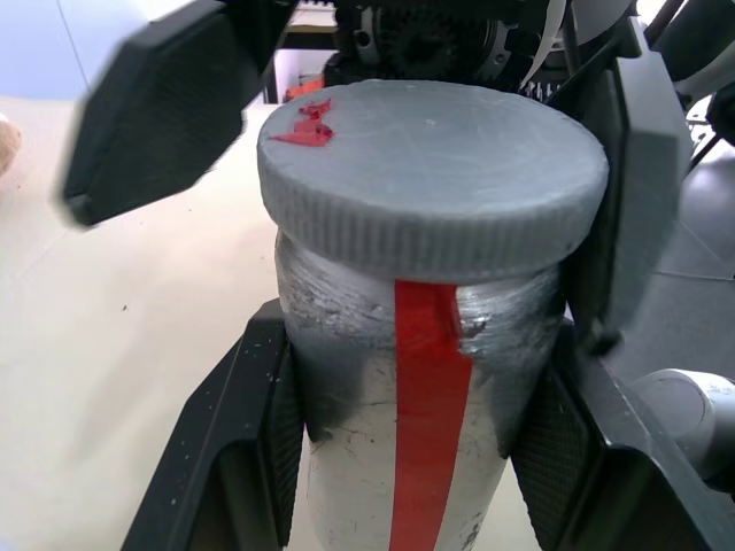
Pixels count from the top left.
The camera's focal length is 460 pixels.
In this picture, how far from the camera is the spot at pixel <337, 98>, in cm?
7.3 cm.
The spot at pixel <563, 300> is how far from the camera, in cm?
6.6 cm.
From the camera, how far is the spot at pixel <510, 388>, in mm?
65 mm.
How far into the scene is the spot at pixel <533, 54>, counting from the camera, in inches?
4.4 in.
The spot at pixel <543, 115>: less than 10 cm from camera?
Yes.
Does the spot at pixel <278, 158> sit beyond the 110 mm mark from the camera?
No.
